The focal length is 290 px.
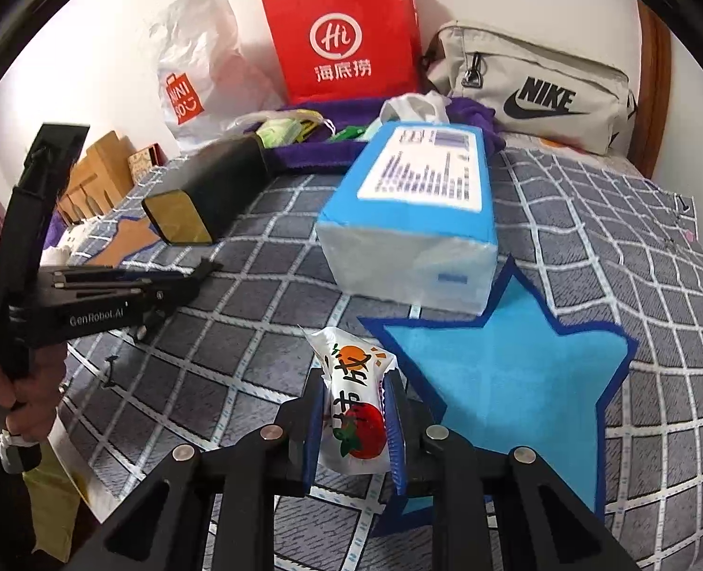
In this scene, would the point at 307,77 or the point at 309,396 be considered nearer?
the point at 309,396

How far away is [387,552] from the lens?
0.256ft

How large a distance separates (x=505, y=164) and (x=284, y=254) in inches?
9.95

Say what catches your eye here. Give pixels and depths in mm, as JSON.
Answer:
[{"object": "blue star", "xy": [513, 387], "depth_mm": 117}, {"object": "tissue pack", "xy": [419, 209], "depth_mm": 131}, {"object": "white snack packet", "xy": [358, 406], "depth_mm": 99}]

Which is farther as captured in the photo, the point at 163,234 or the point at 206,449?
the point at 163,234

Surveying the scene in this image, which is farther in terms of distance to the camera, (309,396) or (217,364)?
(217,364)

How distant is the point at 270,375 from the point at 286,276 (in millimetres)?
73

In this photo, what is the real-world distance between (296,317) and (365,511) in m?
0.11

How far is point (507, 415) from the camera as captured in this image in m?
0.11

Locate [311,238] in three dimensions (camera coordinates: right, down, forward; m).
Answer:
(-0.031, -0.036, 0.220)

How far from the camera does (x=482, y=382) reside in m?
0.12

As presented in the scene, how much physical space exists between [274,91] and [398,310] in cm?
49.7

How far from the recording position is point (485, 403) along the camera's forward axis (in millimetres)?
116

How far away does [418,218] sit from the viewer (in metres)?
0.13

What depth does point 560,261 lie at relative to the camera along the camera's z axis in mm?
164

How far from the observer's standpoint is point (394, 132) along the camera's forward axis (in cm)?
20.4

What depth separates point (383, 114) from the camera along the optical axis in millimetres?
255

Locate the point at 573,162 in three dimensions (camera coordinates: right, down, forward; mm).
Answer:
(291, -169, 274)
